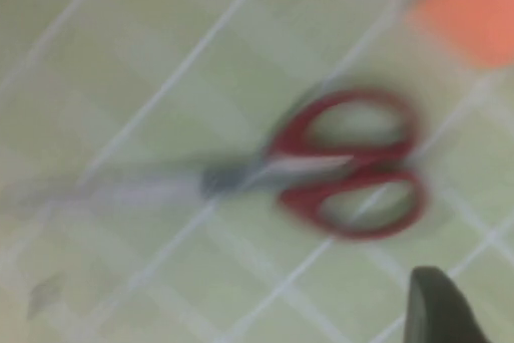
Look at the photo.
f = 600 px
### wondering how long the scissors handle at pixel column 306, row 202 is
Probably 52mm.

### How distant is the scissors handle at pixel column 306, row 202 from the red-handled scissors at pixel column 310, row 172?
13mm or so.

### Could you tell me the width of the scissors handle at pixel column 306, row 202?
Somewhere near 28mm.

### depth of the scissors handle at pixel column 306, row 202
Roughly 251mm from the viewpoint.

